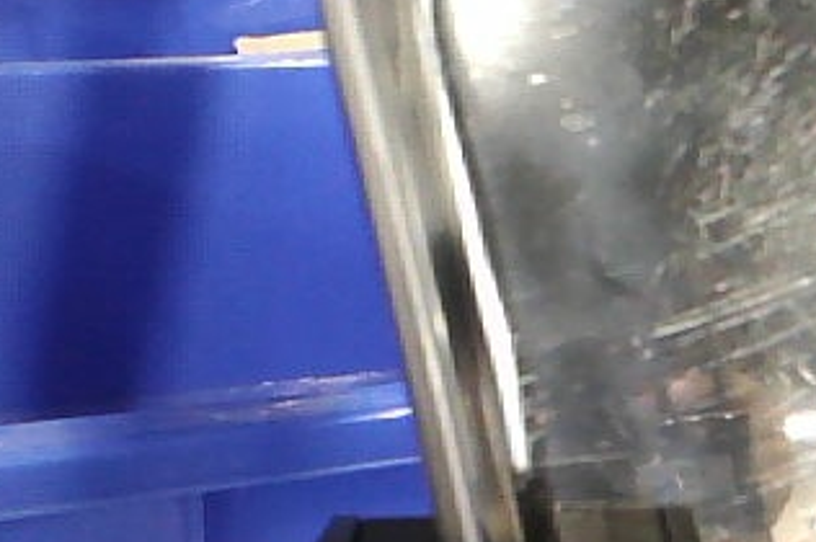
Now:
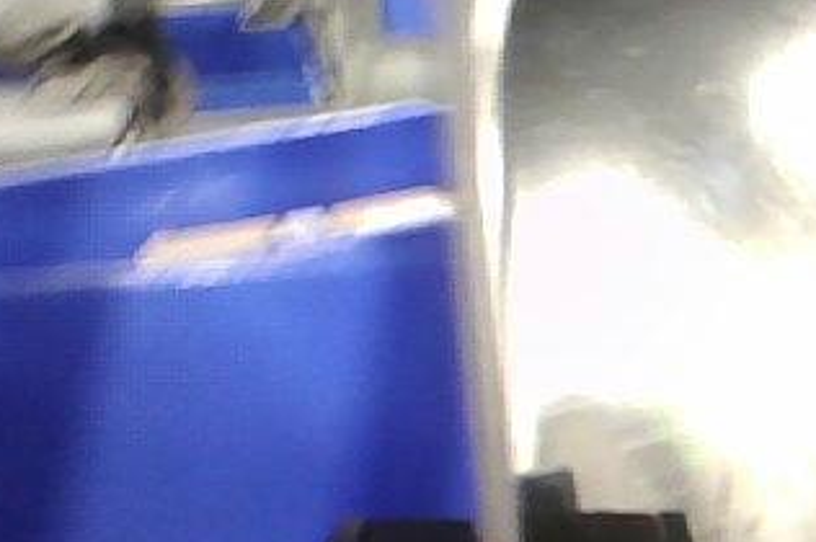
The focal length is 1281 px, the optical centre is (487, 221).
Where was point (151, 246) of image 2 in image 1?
[243, 43]
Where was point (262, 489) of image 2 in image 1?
[353, 282]
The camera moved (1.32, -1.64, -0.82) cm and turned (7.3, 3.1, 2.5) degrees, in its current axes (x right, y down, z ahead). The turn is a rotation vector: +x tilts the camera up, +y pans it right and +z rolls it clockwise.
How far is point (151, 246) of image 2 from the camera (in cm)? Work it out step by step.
Match in image 1: (243, 43)
Lens distortion: small
Corrected for the turn = (243, 43) rotated by (-7.3, -3.1, -2.5) degrees = (169, 219)
Disparity in y = 219 − 246 = -27 px
Pixels from centre = 219 − 221 = -2 px
Depth = (focal length × move down − pixels from centre × move ahead) / disparity = (1281 × (-1.64) − (-2) × (-0.82)) / (-27) = (-2100.84 − 1.64) / (-27) = -2102.48 / (-27) = 77.9 cm
